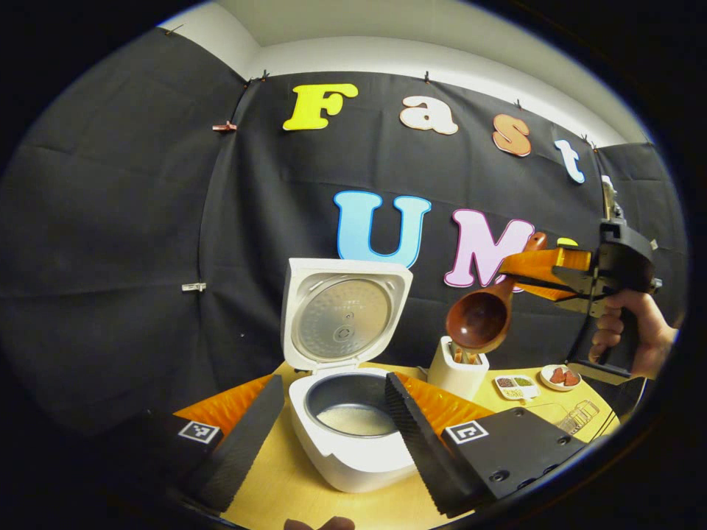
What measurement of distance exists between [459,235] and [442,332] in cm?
39.5

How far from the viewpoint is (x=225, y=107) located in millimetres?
693

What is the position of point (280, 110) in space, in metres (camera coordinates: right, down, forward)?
(-0.287, -0.743, 0.756)

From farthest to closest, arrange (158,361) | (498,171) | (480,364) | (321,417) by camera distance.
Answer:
(498,171)
(158,361)
(480,364)
(321,417)

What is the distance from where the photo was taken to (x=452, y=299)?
0.781 meters

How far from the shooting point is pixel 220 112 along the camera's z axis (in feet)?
2.223

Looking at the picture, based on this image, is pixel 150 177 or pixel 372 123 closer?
pixel 150 177

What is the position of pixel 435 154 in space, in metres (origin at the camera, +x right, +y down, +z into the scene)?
(0.314, -0.464, 0.749)

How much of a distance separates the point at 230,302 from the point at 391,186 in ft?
2.541

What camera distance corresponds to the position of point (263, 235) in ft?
2.605

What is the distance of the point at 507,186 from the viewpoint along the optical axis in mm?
719

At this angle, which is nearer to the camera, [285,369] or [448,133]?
[285,369]

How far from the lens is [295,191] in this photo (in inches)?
30.86

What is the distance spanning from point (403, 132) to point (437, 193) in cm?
29.7

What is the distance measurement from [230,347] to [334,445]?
75.2cm

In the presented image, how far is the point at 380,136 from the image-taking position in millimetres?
755

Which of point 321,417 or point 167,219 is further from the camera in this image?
point 167,219

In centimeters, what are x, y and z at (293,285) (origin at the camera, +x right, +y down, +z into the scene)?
(-8.8, 3.4, 33.8)

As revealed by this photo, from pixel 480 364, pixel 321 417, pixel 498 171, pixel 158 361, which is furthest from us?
pixel 498 171

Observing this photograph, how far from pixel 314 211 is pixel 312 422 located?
0.703 meters

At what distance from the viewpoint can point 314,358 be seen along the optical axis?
42.0 cm

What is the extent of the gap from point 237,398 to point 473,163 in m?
0.976

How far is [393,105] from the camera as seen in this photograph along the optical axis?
73.8cm
